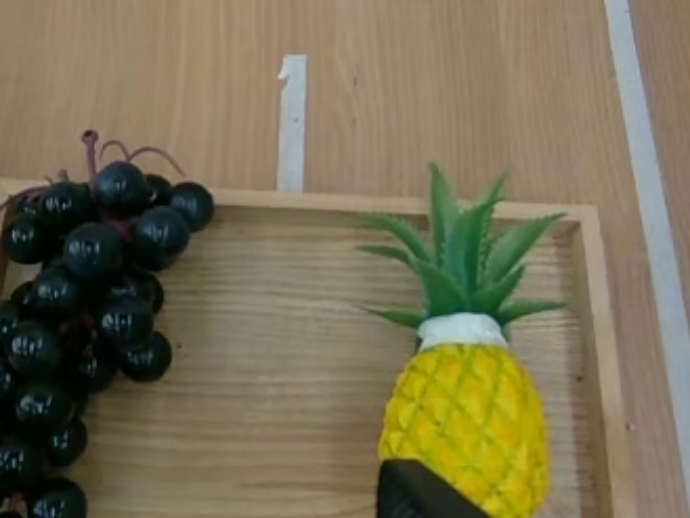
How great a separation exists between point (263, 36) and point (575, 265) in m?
0.189

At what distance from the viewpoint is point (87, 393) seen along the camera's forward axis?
11.84 inches

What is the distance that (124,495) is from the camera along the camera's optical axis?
305mm

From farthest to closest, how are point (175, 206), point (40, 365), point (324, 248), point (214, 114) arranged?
point (214, 114) > point (324, 248) > point (175, 206) > point (40, 365)

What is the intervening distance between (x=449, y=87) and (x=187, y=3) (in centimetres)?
14.2

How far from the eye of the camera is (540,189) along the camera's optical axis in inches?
15.22

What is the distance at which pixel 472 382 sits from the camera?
276mm

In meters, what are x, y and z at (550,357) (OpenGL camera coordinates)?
(0.082, -0.040, -0.343)

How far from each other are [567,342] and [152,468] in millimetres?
176

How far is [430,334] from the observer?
296mm

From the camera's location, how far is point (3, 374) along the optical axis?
28.0cm

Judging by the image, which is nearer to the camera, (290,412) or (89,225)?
(89,225)

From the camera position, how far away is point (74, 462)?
0.308 m

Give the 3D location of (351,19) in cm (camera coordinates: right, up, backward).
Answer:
(0.2, 12.2, -42.1)

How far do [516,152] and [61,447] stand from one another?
0.800ft

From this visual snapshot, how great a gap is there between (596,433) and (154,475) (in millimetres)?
171

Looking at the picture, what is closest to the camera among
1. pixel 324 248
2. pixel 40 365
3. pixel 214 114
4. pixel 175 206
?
pixel 40 365

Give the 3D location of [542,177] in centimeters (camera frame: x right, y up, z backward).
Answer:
(8.9, 3.8, -38.9)

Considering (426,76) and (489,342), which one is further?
(426,76)

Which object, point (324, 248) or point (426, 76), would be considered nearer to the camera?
point (324, 248)

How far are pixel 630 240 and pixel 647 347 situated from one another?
0.050m

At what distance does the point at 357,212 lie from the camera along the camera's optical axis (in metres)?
0.349

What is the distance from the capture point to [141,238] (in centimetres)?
29.8
